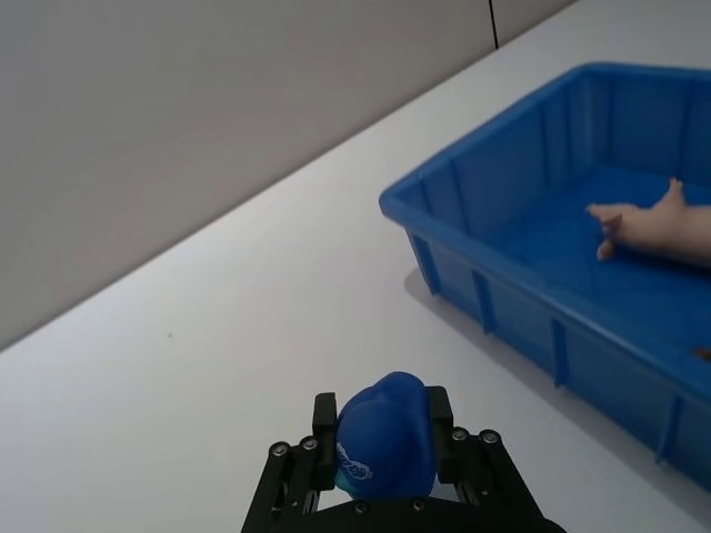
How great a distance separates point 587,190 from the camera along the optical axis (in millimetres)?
291

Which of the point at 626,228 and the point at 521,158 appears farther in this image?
the point at 521,158

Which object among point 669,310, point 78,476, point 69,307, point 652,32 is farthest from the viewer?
point 652,32

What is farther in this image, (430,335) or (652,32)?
(652,32)

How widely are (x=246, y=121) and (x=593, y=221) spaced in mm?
328

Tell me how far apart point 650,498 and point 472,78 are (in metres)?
0.456

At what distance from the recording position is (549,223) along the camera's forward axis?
277 mm

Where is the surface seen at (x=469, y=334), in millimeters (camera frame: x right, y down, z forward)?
(63, 42, 244)

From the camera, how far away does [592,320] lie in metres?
0.139

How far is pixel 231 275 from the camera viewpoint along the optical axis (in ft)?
1.177

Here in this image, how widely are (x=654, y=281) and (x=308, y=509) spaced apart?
19.9cm

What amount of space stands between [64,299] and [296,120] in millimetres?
285

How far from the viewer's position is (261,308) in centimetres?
31.8

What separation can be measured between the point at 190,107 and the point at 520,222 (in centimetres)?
31.0

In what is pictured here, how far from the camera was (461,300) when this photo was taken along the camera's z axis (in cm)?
24.9

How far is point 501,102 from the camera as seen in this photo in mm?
436

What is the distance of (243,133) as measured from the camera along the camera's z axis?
440 millimetres

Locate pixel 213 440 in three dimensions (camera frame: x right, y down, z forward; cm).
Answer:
(-8.0, 10.1, 24.3)

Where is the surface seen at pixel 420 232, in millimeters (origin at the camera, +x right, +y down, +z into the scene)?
(30, -13, 206)

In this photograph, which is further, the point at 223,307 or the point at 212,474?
the point at 223,307

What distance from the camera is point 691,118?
0.239 meters

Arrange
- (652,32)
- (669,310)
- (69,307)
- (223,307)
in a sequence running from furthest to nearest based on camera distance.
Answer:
(652,32), (69,307), (223,307), (669,310)

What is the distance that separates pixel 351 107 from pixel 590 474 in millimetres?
422
